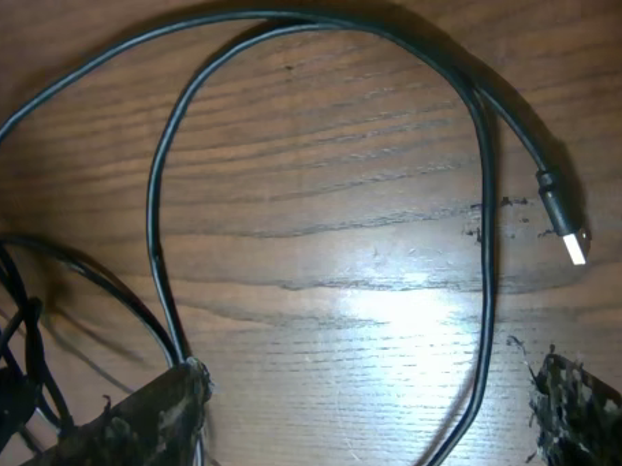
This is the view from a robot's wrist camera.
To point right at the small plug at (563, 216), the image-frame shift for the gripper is up.
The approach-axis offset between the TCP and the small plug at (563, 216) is 0.070 metres.
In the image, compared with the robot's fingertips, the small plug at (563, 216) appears higher.
